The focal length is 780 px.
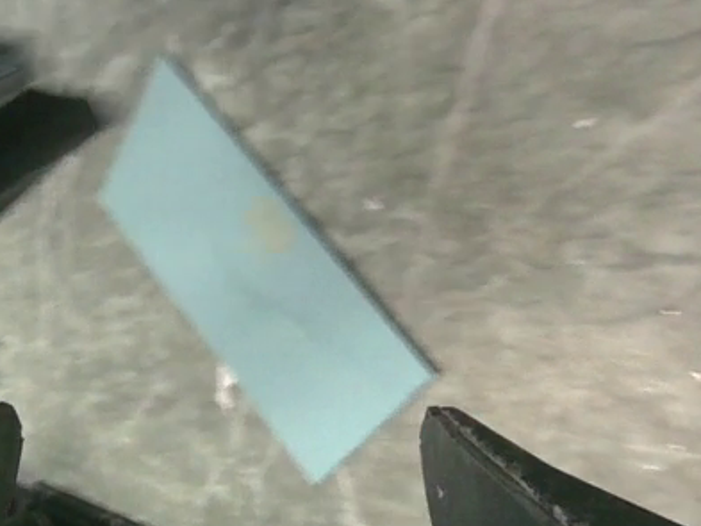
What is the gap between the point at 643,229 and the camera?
11.34 inches

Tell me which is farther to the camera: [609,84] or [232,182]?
[232,182]

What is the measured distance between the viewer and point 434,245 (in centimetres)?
34.0

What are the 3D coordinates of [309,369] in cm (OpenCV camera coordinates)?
(-2.2, 5.5, 39.7)

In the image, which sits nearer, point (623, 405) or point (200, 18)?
point (623, 405)

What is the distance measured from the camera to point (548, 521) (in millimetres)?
86

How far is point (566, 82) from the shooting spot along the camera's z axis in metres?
0.293

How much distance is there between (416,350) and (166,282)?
171 mm

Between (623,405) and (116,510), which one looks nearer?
(623,405)

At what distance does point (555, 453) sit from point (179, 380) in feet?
0.776

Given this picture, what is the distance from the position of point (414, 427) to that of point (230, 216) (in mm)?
143

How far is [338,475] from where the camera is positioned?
402mm

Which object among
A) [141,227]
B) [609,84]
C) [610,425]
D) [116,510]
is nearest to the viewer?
[609,84]

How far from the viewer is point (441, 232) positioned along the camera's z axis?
336mm

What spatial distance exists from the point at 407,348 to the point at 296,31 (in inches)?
5.99

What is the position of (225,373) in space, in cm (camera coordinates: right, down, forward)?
(-7.3, 6.4, 43.9)

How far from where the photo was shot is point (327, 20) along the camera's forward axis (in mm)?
348

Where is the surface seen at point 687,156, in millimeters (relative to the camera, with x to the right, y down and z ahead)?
(110, -35, 275)

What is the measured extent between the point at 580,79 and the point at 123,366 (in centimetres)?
34.0

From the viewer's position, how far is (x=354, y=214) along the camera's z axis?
14.23 inches

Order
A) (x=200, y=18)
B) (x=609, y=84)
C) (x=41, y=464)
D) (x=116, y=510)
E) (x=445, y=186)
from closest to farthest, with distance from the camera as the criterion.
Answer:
(x=609, y=84), (x=445, y=186), (x=200, y=18), (x=116, y=510), (x=41, y=464)

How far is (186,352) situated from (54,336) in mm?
149

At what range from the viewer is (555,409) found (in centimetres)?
32.2
